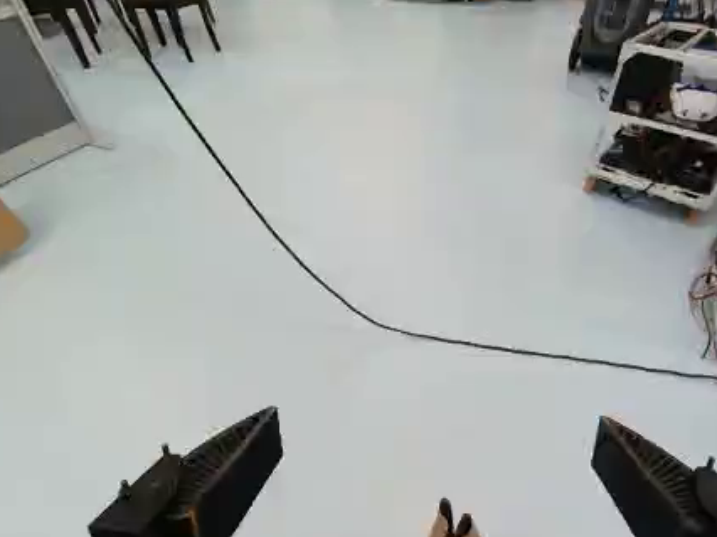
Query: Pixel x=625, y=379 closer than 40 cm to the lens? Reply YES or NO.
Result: NO
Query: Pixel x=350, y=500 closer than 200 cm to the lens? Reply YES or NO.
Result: YES
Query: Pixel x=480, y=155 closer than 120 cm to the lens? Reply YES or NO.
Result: NO
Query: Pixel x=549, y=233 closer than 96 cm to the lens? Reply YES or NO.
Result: NO
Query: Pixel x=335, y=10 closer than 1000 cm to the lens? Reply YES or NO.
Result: YES
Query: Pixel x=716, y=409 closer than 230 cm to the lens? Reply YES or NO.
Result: YES
